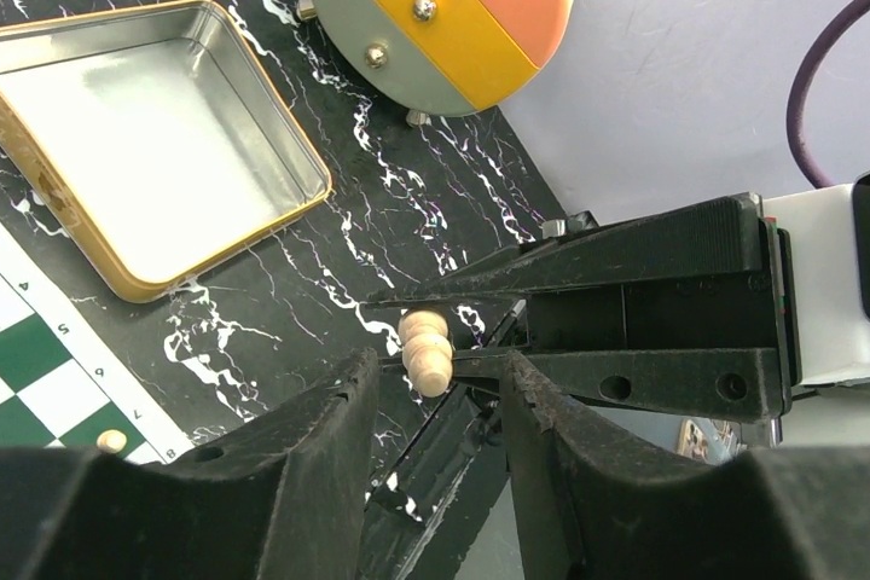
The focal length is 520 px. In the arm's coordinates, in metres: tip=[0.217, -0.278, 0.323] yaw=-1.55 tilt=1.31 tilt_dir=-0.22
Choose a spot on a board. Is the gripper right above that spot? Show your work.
Board: pixel (39, 387)
Going straight down, the gripper lands at: (429, 359)
Gap right in the image ≈ -0.074 m
Gap up in the image ≈ 0.021 m, ignoring height (the point only appears below the landing spot because of the viewpoint)
Image right, in the arm's axes = (cos(yaw), sin(yaw)) = (cos(-1.55), sin(-1.55)) = (0.021, -1.000)
Image up, in the arm's axes = (-sin(yaw), cos(yaw)) = (1.000, 0.021)
Move = gap right × image right + gap up × image up = -0.074 × (0.021, -1.000) + 0.021 × (1.000, 0.021) = (0.019, 0.074) m
Target = tip + move = (0.217, -0.278) + (0.019, 0.074) = (0.236, -0.204) m
Distance to move = √(0.019² + 0.074²) = 0.076 m
Lined up (within 0.02 m)? 0.076 ≥ 0.02, so no
